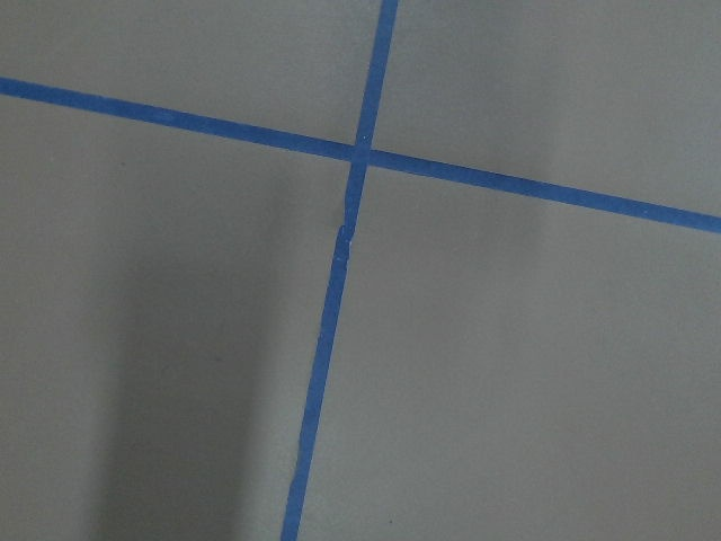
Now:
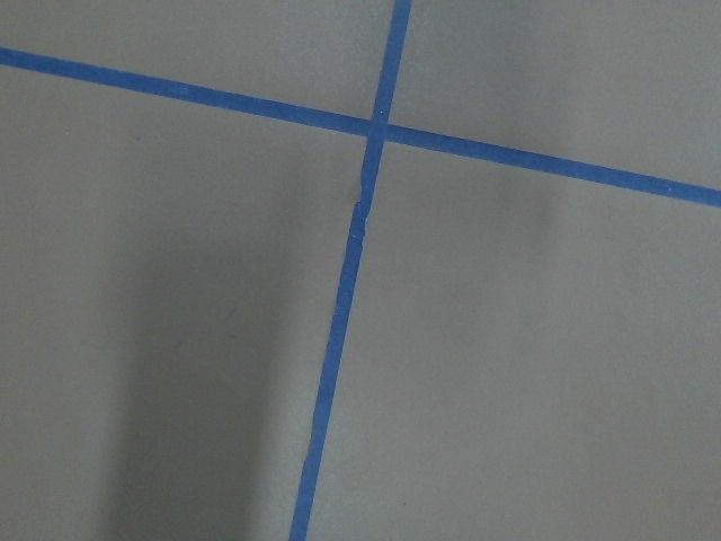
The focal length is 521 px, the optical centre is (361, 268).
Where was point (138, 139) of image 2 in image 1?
[123, 164]
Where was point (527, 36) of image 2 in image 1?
[507, 62]
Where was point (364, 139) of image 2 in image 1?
[347, 163]
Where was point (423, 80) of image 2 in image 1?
[405, 106]
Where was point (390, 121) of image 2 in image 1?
[373, 146]
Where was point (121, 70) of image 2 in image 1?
[105, 96]
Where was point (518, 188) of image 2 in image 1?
[499, 211]
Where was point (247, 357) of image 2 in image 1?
[233, 380]
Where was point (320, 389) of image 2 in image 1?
[306, 410]
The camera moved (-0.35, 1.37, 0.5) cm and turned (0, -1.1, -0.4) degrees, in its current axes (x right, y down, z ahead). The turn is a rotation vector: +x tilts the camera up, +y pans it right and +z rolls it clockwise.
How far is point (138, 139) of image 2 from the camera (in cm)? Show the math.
Match in image 1: (123, 164)
Lens distortion: small
Without the rotation = (123, 164) rotated by (0, 1.1, 0.4) degrees = (136, 163)
Shift in y = 163 - 139 = 24 px
Pixels from centre = 163 - 268 = -105 px
Depth = (focal length * move down - pixels from centre * move ahead) / shift = (521 * 1.37 - (-105) * 0.5) / 24 = (713.77 - (-52.5)) / 24 = 766.27 / 24 = 31.9 cm
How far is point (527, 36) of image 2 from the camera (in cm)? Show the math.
Match in image 1: (507, 62)
Lens distortion: small
Without the rotation = (507, 62) rotated by (0, 1.1, 0.4) degrees = (519, 62)
Shift in y = 62 - 36 = 26 px
Pixels from centre = 62 - 268 = -206 px
Depth = (focal length * move down - pixels from centre * move ahead) / shift = (521 * 1.37 - (-206) * 0.5) / 26 = (713.77 - (-103)) / 26 = 816.77 / 26 = 31.4 cm
